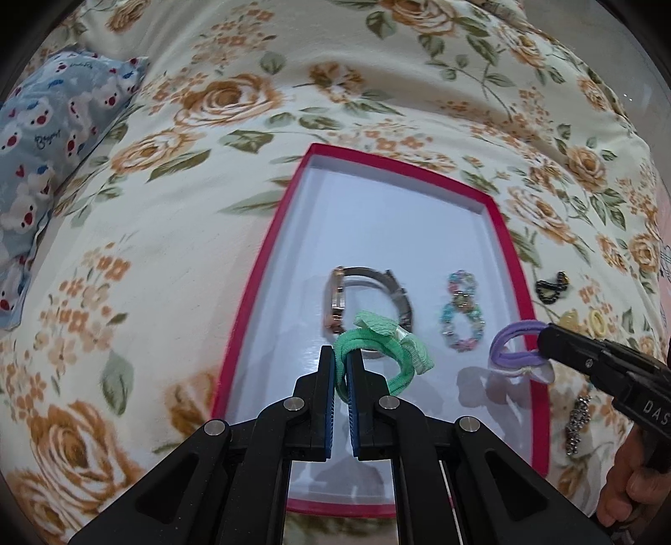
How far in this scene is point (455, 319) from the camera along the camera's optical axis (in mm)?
182

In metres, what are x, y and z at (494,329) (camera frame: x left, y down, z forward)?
(-0.128, 0.035, 0.184)

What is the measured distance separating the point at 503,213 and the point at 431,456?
33.2cm

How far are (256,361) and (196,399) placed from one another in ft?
0.159

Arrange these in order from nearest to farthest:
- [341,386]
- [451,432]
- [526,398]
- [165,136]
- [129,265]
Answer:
[451,432], [341,386], [526,398], [129,265], [165,136]

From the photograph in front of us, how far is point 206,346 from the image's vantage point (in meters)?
0.154

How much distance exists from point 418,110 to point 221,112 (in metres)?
0.353

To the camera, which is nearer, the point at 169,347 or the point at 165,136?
the point at 169,347

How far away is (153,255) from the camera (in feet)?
0.618

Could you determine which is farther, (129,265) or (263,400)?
(129,265)

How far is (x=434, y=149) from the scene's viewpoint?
337mm

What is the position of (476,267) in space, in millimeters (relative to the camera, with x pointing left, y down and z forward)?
(-128, -18, 217)

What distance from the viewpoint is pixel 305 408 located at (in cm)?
7.7

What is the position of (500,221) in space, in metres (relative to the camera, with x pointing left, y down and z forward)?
(-0.171, -0.070, 0.231)

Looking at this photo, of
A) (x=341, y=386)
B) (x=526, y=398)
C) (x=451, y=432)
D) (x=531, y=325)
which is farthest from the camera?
(x=526, y=398)

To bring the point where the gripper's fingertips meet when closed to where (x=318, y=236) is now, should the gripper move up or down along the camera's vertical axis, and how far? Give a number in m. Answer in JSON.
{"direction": "up", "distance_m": 0.075}

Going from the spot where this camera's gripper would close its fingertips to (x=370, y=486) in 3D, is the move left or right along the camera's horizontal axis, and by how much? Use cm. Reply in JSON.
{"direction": "right", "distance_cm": 1.8}

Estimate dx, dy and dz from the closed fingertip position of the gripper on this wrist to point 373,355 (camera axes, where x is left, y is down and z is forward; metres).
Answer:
(-0.022, 0.009, 0.029)

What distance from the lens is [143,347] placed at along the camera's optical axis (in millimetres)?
150

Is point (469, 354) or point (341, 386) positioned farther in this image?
point (469, 354)

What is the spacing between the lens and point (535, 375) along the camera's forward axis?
0.413ft

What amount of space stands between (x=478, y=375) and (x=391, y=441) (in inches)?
5.13

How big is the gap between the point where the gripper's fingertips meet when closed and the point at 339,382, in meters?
0.023

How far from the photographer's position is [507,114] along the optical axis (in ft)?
1.220

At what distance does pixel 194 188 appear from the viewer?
0.781ft

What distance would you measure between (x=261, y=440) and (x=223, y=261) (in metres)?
0.159

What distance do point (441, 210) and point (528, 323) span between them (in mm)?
158
